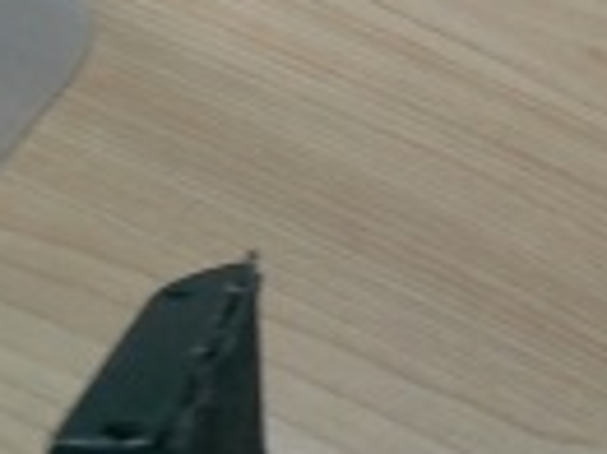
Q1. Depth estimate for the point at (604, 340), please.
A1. It's 7.4in away.

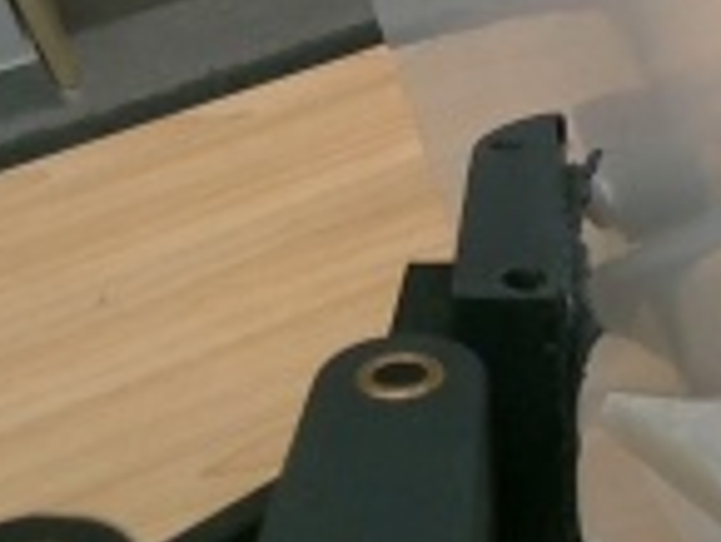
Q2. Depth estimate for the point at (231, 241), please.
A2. It's 16.7in away.

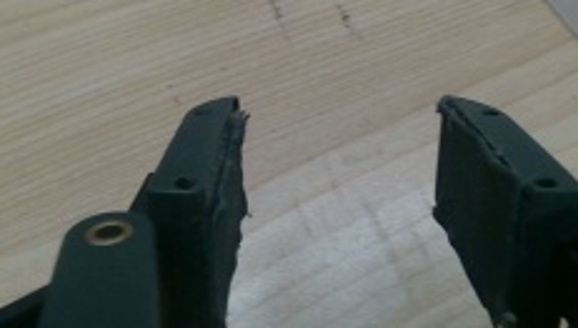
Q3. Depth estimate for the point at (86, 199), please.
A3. It's 6.6in away.

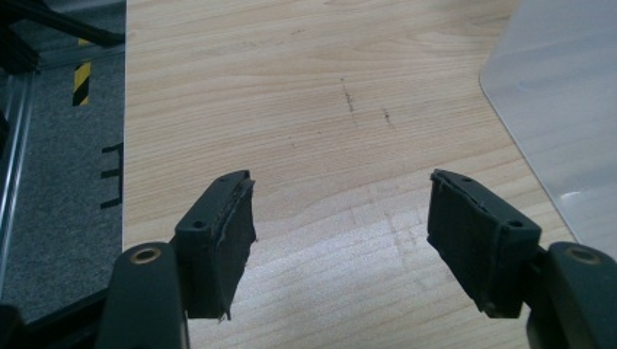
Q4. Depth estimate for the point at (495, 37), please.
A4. It's 9.1in away.

